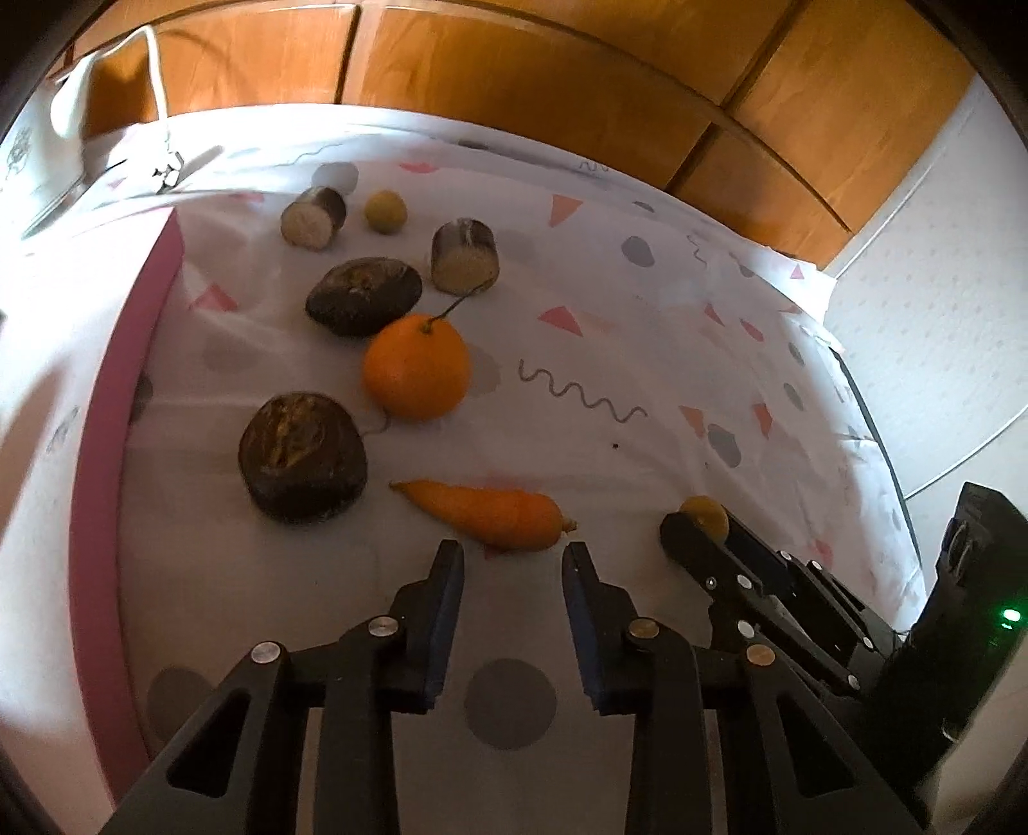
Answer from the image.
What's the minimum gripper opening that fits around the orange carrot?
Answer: around 1.9 centimetres
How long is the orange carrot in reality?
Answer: around 5.8 centimetres
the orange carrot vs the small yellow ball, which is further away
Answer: the small yellow ball
